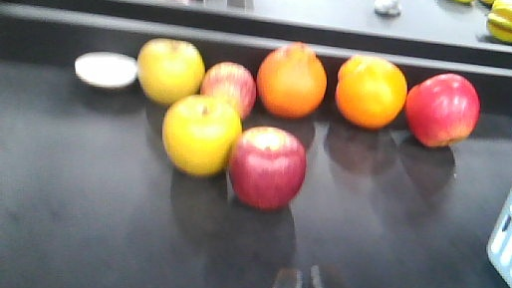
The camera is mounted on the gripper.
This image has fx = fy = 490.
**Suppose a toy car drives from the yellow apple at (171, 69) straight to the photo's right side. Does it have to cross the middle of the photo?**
Yes

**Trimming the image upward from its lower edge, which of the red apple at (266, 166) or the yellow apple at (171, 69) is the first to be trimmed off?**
The red apple

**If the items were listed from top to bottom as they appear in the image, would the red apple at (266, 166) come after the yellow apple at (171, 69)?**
Yes

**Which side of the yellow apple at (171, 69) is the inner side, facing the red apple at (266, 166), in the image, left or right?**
Right

